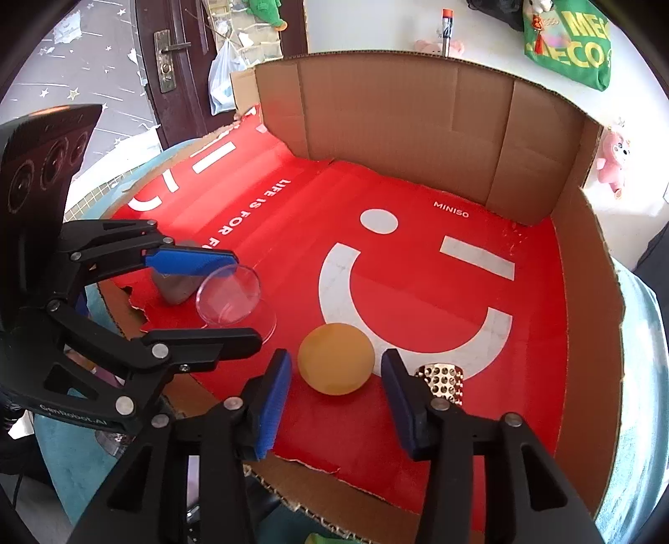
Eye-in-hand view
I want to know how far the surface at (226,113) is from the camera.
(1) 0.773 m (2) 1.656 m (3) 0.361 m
1
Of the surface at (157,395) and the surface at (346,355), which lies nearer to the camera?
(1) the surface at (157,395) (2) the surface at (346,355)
1
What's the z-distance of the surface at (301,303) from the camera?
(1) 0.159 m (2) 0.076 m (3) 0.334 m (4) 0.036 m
1
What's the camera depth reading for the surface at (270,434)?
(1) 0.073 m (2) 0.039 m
1
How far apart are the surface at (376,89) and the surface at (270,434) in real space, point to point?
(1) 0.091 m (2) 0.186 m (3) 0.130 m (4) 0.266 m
4
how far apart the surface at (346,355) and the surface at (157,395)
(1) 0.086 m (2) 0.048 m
1
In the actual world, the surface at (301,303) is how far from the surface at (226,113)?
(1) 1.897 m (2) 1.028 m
2
